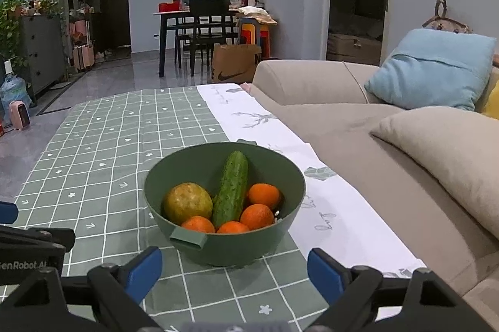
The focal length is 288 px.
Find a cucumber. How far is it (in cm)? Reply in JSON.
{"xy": [231, 187], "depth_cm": 37.4}
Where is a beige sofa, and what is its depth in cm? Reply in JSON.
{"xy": [373, 140], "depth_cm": 60.9}
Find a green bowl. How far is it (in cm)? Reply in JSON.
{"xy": [289, 175], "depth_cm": 37.4}
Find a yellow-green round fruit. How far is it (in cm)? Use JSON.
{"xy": [188, 201], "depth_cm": 34.5}
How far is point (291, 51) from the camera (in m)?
2.419
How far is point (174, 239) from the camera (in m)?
0.261
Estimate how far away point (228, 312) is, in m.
0.276
